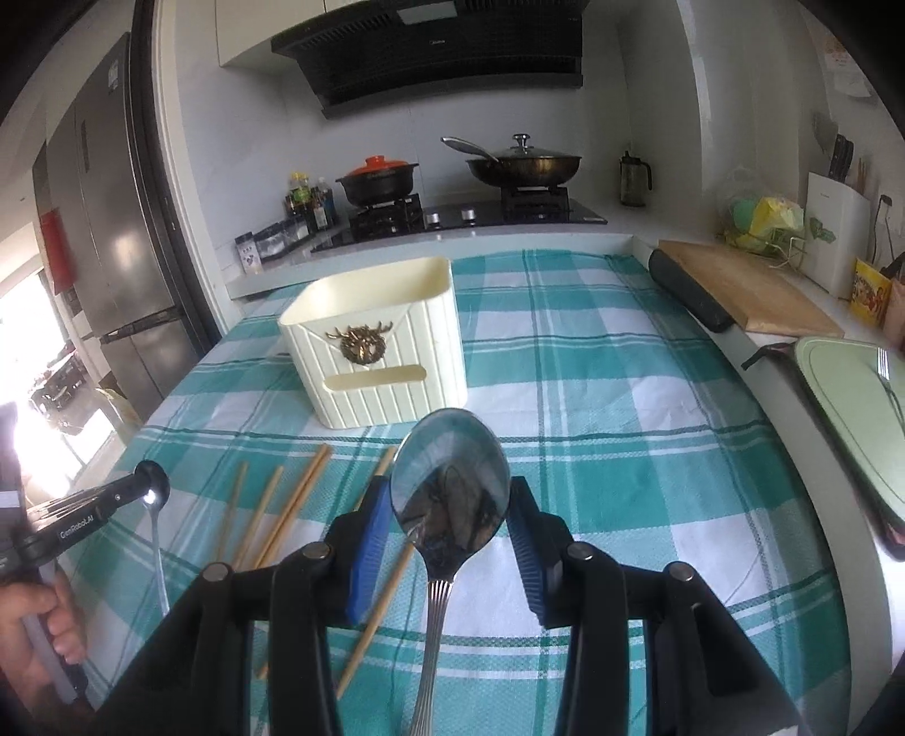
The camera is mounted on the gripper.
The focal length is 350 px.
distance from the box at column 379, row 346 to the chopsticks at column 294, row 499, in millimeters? ~152 millimeters.
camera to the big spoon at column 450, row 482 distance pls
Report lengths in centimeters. ~10.9 centimeters.
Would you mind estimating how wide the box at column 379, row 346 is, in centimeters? ~15.2 centimeters.
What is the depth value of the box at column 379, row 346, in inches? ~11.2 inches.
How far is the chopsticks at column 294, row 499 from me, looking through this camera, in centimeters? ~27.2 centimeters.
